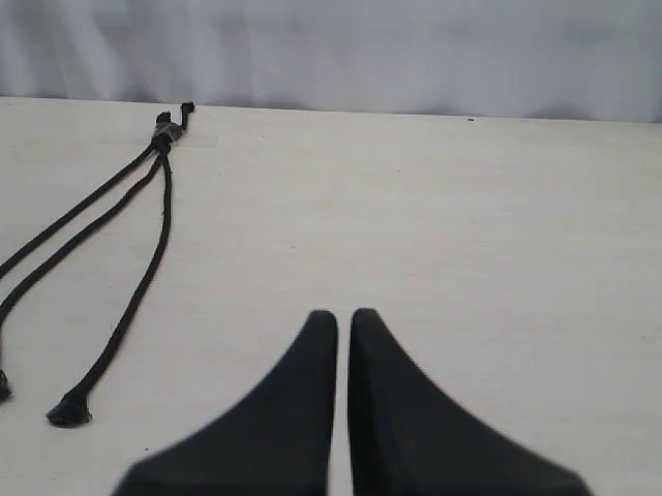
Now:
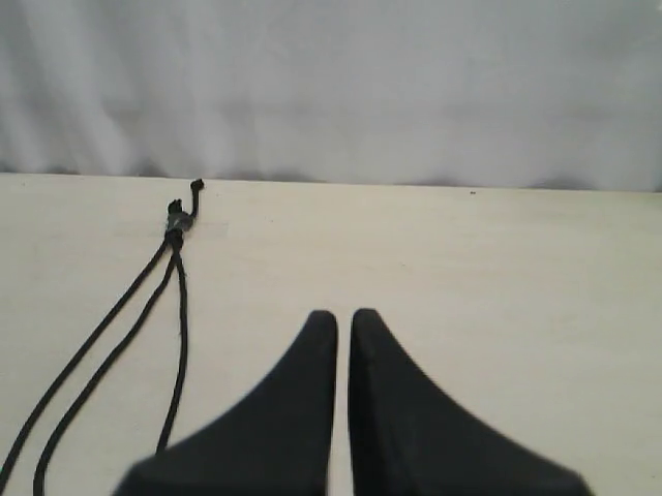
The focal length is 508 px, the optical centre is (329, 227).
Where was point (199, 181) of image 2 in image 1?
[189, 103]
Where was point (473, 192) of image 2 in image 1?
[471, 120]
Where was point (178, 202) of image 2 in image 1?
[167, 114]
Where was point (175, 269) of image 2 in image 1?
[161, 166]
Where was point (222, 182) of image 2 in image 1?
[215, 107]
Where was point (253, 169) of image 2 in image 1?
[246, 97]
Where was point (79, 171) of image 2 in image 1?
[67, 94]
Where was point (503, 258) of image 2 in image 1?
[501, 168]
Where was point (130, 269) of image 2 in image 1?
[114, 167]
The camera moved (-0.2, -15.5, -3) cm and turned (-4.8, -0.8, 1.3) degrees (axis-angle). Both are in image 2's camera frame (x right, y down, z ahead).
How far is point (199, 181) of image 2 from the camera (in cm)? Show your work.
Match in image 1: (189, 103)
Lens distortion: small
With the camera's turn undone = (189, 103) rotated by (4.8, 0.8, -1.3) degrees = (190, 61)
Parallax in y = 61 − 181 = -120 px
Pixels from centre = 61 − 227 = -166 px
Depth = (focal length × move down − pixels from centre × move ahead) ÷ parallax = (508 × (-15.5) − (-166) × (-3)) ÷ (-120) = (-7874 − 498) ÷ (-120) = -8372 ÷ (-120) = 69.8 cm
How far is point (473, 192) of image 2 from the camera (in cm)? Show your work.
Match in image 1: (471, 120)
Lens distortion: small
With the camera's turn undone = (471, 120) rotated by (4.8, 0.8, -1.3) degrees = (479, 71)
Parallax in y = 71 − 192 = -121 px
Pixels from centre = 71 − 227 = -156 px
Depth = (focal length × move down − pixels from centre × move ahead) ÷ parallax = (508 × (-15.5) − (-156) × (-3)) ÷ (-121) = (-7874 − 468) ÷ (-121) = -8342 ÷ (-121) = 68.9 cm
